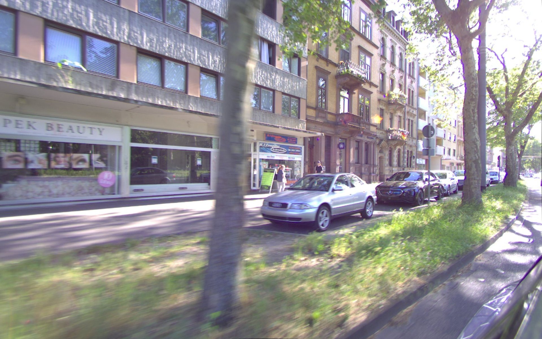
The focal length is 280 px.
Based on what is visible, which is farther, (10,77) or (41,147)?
(41,147)

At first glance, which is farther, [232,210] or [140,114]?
[140,114]

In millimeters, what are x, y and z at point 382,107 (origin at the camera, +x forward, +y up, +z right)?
(28743, 5810, 11778)

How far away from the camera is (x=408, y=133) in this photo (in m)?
33.7

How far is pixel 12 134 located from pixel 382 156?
29.0 meters

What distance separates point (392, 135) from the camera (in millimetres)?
29498

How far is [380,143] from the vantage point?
27999mm

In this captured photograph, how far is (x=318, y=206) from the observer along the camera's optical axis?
22.5 ft

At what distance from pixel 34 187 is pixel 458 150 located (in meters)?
62.8

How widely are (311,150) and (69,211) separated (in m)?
16.0

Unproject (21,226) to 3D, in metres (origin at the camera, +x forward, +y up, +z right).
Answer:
(6.70, -1.39, -5.88)

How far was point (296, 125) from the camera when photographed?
61.1 feet

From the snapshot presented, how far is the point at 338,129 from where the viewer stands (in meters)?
22.4

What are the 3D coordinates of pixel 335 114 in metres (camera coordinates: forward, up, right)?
(22.39, 3.96, 5.44)

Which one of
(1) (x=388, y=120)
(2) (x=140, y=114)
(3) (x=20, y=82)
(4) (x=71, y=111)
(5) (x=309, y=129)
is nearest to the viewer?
(3) (x=20, y=82)

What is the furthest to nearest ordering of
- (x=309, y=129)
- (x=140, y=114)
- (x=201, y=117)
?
(x=309, y=129) > (x=201, y=117) > (x=140, y=114)

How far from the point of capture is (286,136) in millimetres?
17979

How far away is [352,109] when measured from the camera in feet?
79.6

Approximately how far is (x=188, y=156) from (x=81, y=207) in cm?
930

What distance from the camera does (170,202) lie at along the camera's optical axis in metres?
10.9

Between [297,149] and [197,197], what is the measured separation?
27.8 ft

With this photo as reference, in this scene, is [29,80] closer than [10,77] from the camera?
Yes

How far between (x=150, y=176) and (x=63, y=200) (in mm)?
9380
